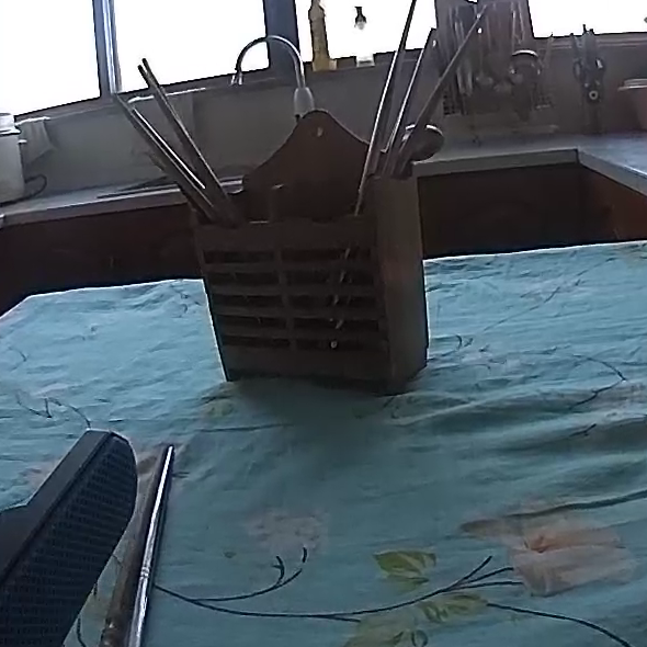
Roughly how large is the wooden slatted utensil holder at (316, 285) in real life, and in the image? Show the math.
Real size ≈ 18.7 cm
Edge pixels: (298, 121), (317, 380)
Apparent size = √((317 − 298)² + (380 − 121)²) = 260 px
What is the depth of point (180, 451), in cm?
36.7
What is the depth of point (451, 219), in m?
1.456
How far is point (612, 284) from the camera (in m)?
0.594
